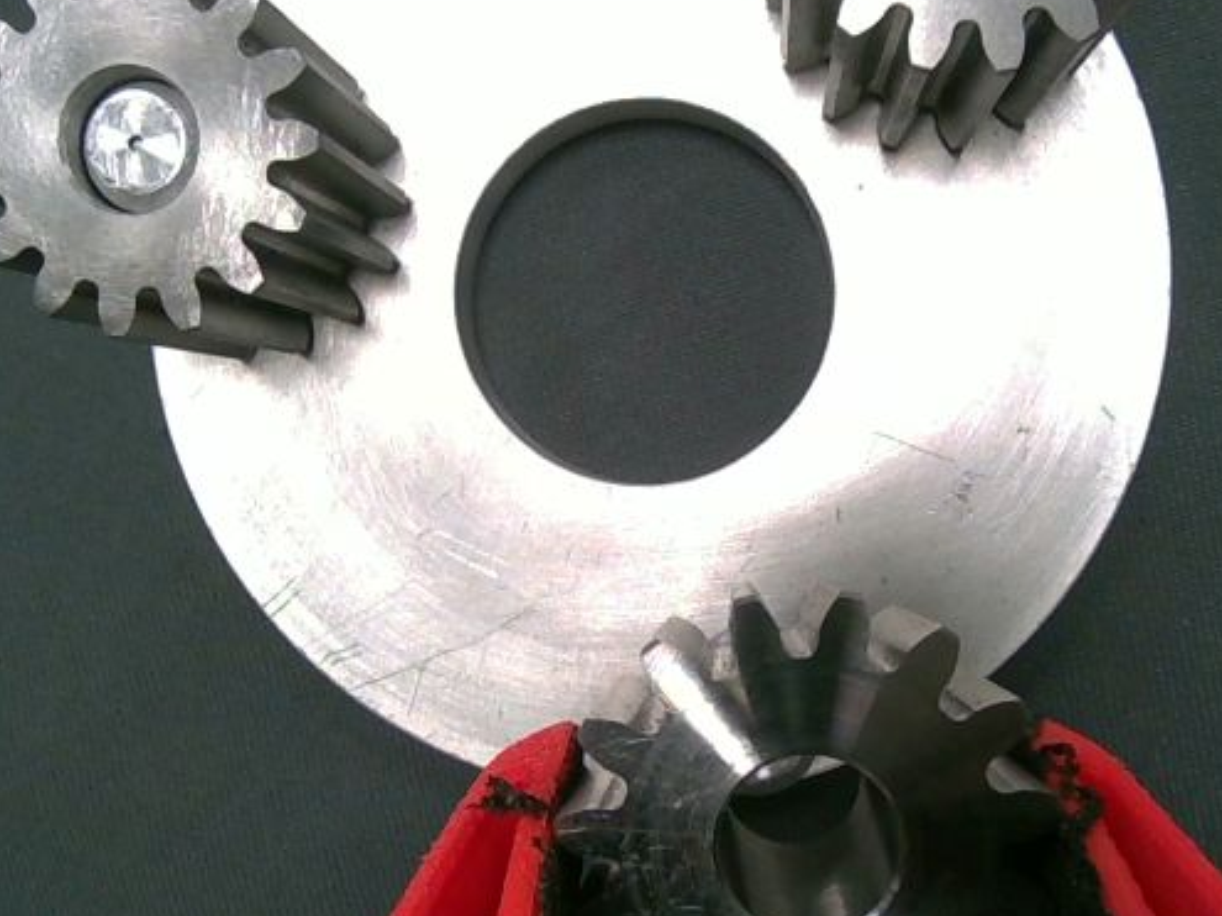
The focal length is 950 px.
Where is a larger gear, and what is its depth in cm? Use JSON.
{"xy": [803, 798], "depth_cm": 12.2}
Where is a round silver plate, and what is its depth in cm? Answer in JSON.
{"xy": [472, 586], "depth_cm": 13.3}
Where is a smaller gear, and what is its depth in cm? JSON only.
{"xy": [951, 20], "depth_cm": 9.9}
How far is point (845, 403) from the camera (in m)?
0.13
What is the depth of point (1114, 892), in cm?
7.1
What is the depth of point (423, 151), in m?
0.13
